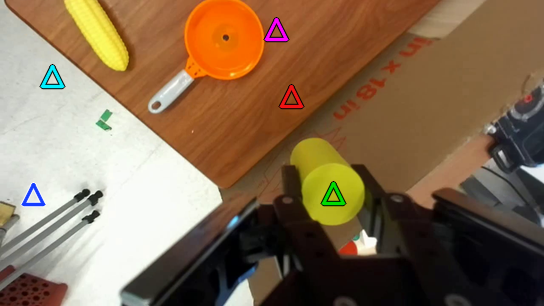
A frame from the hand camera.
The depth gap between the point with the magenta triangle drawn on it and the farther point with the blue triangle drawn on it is seventy-one centimetres.
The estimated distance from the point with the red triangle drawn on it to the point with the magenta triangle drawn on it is eight centimetres.
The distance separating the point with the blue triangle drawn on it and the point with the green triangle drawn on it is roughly one hundred twenty-eight centimetres.
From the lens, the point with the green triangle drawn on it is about fifteen centimetres away.
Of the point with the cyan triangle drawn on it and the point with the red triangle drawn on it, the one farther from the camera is the point with the cyan triangle drawn on it.
